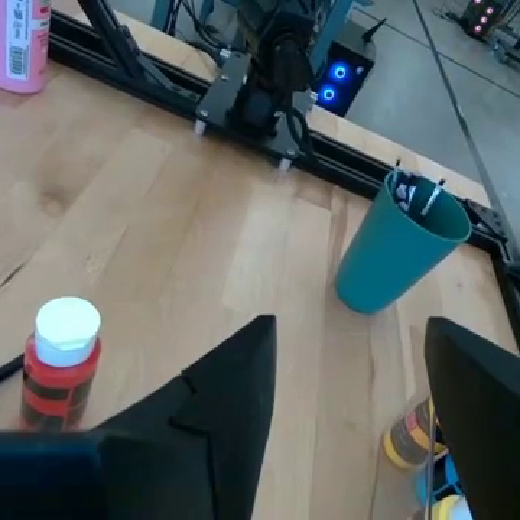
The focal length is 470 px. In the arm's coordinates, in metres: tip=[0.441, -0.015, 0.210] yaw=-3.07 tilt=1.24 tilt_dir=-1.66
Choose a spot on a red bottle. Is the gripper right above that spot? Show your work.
Red bottle: at (62, 344)
Spot straight below the gripper: below the image
Offset right in the image ~ -0.078 m
Offset up in the image ~ 0.062 m
Image right, in the arm's axes = (cos(yaw), sin(yaw)) = (cos(-3.07), sin(-3.07)) = (-0.997, -0.072)
Image up, in the arm's axes = (-sin(yaw), cos(yaw)) = (0.072, -0.997)
Move = offset right * image right + offset up * image up = -0.078 * (-0.997, -0.072) + 0.062 * (0.072, -0.997) = (0.082, -0.056) m
Goal = tip + move = (0.441, -0.015) + (0.082, -0.056) = (0.523, -0.071) m
Distance to move = sqrt(0.082**2 + (-0.056)**2) = 0.099 m
Lined up (within 0.02 m)? 0.099 >= 0.02, so no
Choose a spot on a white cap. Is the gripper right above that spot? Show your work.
White cap: at (70, 315)
Spot straight below the gripper: below the image
Offset right in the image ~ -0.080 m
Offset up in the image ~ 0.075 m
Image right, in the arm's axes = (cos(yaw), sin(yaw)) = (cos(-3.07), sin(-3.07)) = (-0.997, -0.072)
Image up, in the arm's axes = (-sin(yaw), cos(yaw)) = (0.072, -0.997)
Move = offset right * image right + offset up * image up = -0.080 * (-0.997, -0.072) + 0.075 * (0.072, -0.997) = (0.085, -0.069) m
Goal = tip + move = (0.441, -0.015) + (0.085, -0.069) = (0.526, -0.084) m
Distance to move = sqrt(0.085**2 + (-0.069)**2) = 0.109 m
Lined up (within 0.02 m)? 0.109 >= 0.02, so no
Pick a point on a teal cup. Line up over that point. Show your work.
Teal cup: at (403, 243)
Spot straight below the gripper: below the image
Offset right in the image ~ 0.123 m
Offset up in the image ~ 0.223 m
Image right, in the arm's axes = (cos(yaw), sin(yaw)) = (cos(-3.07), sin(-3.07)) = (-0.997, -0.072)
Image up, in the arm's axes = (-sin(yaw), cos(yaw)) = (0.072, -0.997)
Move = offset right * image right + offset up * image up = 0.123 * (-0.997, -0.072) + 0.223 * (0.072, -0.997) = (-0.107, -0.231) m
Goal = tip + move = (0.441, -0.015) + (-0.107, -0.231) = (0.334, -0.246) m
Distance to move = sqrt((-0.107)**2 + (-0.231)**2) = 0.255 m
Already lined up (within 0.02 m)? 0.255 >= 0.02, so no
